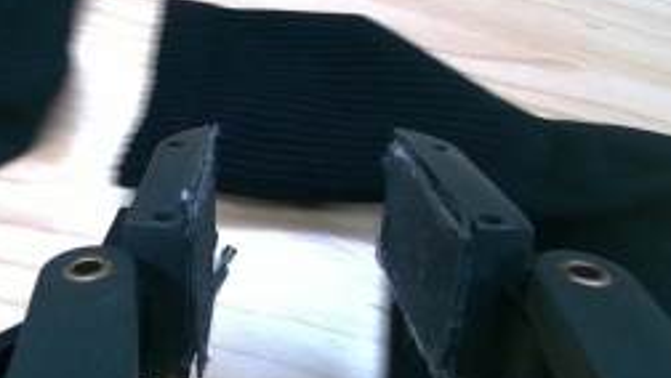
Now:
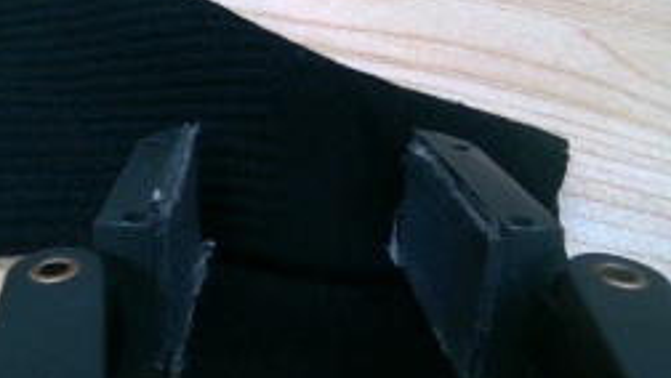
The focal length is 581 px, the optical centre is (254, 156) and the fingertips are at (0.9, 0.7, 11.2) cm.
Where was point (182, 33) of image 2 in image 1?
[423, 76]
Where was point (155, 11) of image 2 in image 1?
[402, 60]
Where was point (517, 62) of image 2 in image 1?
[667, 127]
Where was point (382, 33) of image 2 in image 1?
[559, 96]
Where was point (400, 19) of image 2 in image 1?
[573, 87]
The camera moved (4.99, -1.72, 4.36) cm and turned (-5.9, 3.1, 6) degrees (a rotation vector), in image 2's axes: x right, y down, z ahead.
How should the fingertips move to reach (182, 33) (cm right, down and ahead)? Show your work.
In image 1: (423, 76)
Lens distortion: small
With the camera's turn undone = (423, 76) rotated by (5.9, -3.1, -6) degrees = (380, 0)
Parallax in x = 380 − 182 = 198 px
Pixels from centre = 380 − 254 = 126 px
Depth = (focal length × move right − pixels from centre × move ahead) / parallax = (581 × 4.99 − 126 × 4.36) / 198 = (2899.19 − 549.36) / 198 = 2349.83 / 198 = 11.9 cm
Right of the camera = (x − centre x) × depth / focal length = (182 − 254) × 11.9 / 581 = -1.5 cm
Down from the camera = (y − centre y) × depth / focal length = (33 − 156) × 11.9 / 581 = -2.5 cm
Offset = (right, down, depth) − fingertips = (-1.5, -2.5, 11.9) − (0.9, 0.7, 11.2) = (-2.4, -3.2, 0.7) cm
Between the fingers? no
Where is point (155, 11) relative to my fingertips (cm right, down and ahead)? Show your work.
In image 1: (402, 60)
Lens distortion: small
With the camera's turn undone = (402, 60) rotated by (5.9, -3.1, -6) degrees = (358, -15)
Parallax in x = 358 − 155 = 203 px
Pixels from centre = 358 − 254 = 104 px
Depth = (focal length × move right − pixels from centre × move ahead) / parallax = (581 × 4.99 − 104 × 4.36) / 203 = (2899.19 − 453.44) / 203 = 2445.75 / 203 = 12.0 cm
Right of the camera = (x − centre x) × depth / focal length = (155 − 254) × 12.0 / 581 = -2.0 cm
Down from the camera = (y − centre y) × depth / focal length = (11 − 156) × 12.0 / 581 = -3.0 cm
Offset = (right, down, depth) − fingertips = (-2.0, -3.0, 12.0) − (0.9, 0.7, 11.2) = (-2.9, -3.7, 0.8) cm
Between the fingers? no
